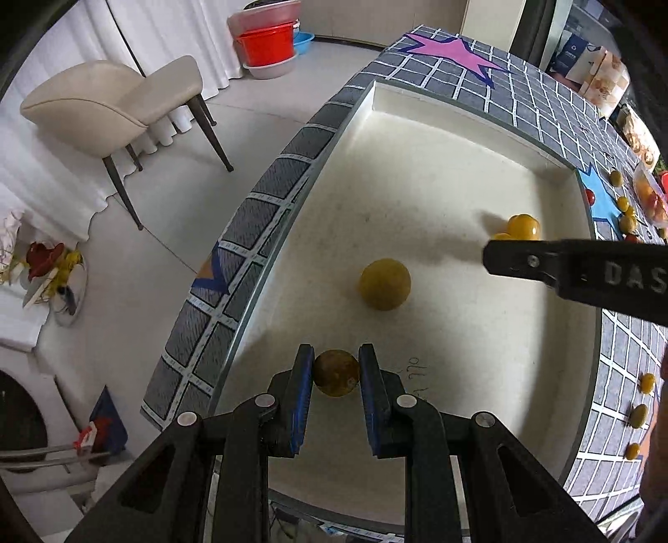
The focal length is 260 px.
Distance (point (208, 352), point (209, 422)) (centimeters) ... 8.1
point (221, 323) z-depth (centimeters) ... 14.6
shallower of point (285, 89) and point (209, 422) ... point (209, 422)
camera depth of point (456, 271) (centimeters) ... 14.9
estimated depth of point (208, 352) (centimeters) ... 14.1
point (294, 269) camera range (centimeters) ... 15.0
direct distance point (221, 323)–point (285, 89) (centimeters) ... 142.7
viewer distance to point (475, 400) (centimeters) ... 12.5
